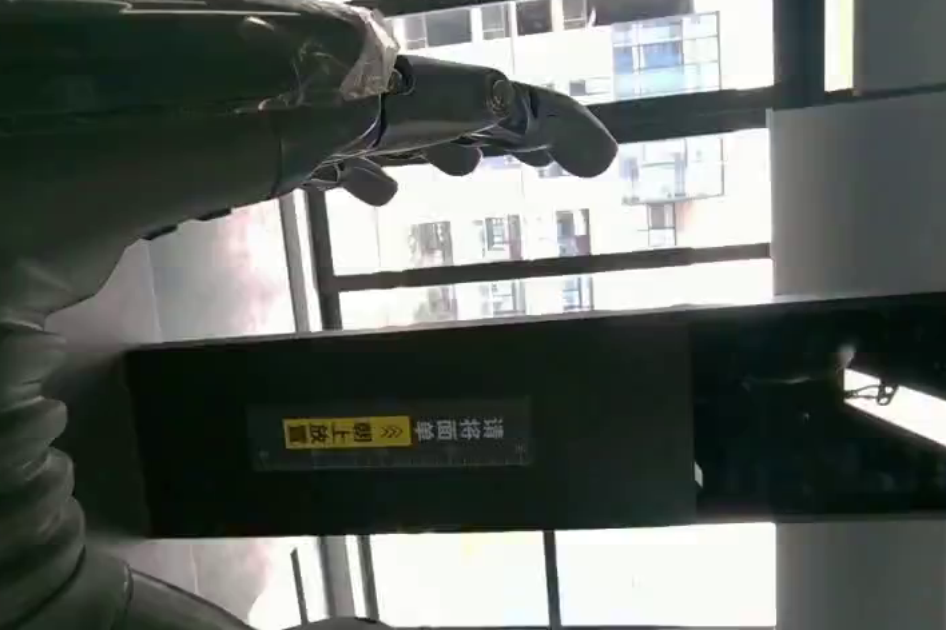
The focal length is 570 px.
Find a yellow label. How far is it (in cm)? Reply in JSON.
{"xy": [369, 430], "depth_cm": 39.4}
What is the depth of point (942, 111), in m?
1.741
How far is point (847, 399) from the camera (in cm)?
34.9
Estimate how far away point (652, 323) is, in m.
0.360
